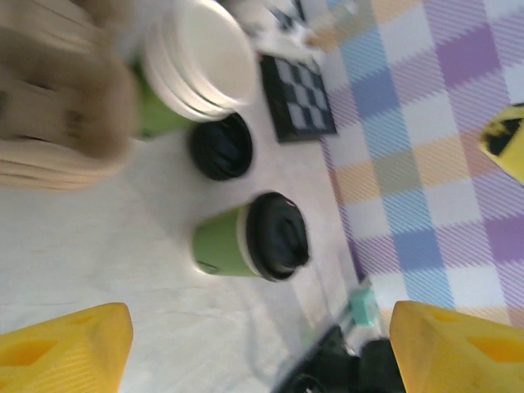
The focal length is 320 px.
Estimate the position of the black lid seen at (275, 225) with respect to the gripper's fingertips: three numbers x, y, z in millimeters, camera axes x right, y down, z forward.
(16, -9, 204)
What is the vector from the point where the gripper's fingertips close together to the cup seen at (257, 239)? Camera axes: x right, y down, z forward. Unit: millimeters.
(-1, 2, 197)
